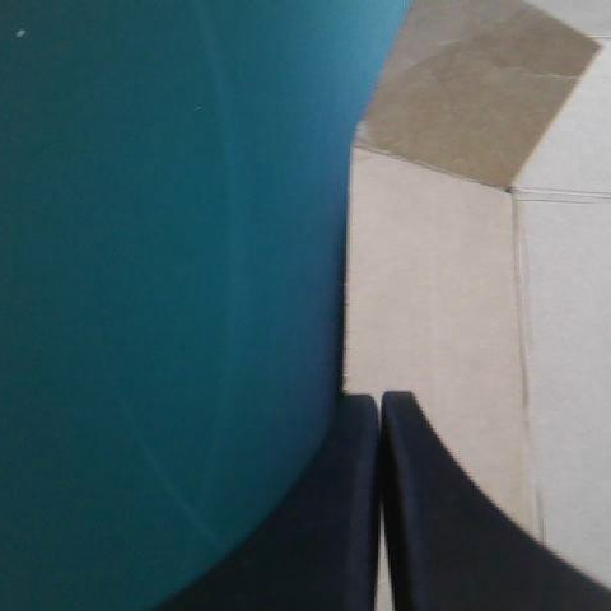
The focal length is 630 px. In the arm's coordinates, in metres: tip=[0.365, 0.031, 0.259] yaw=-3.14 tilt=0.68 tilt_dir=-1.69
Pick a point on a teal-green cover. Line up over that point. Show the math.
Teal-green cover: pixel (162, 140)
Going straight down, the gripper lands at: (342, 460)
Error right in the image ≈ -0.093 m
Error up in the image ≈ 0.164 m
Image right, in the arm's axes = (cos(yaw), sin(yaw)) = (cos(-3.14), sin(-3.14)) = (-1.000, -0.002)
Image up, in the arm's axes = (-sin(yaw), cos(yaw)) = (0.002, -1.000)
Move = error right · image right + error up · image up = -0.093 · (-1.000, -0.002) + 0.164 · (0.002, -1.000) = (0.093, -0.164) m
New position = tip + move = (0.365, 0.031) + (0.093, -0.164) = (0.458, -0.133) m
Distance to move = √(0.093² + (-0.164)²) = 0.189 m
Lined up to begin with (within 0.02 m)? 0.189 ≥ 0.02, so no
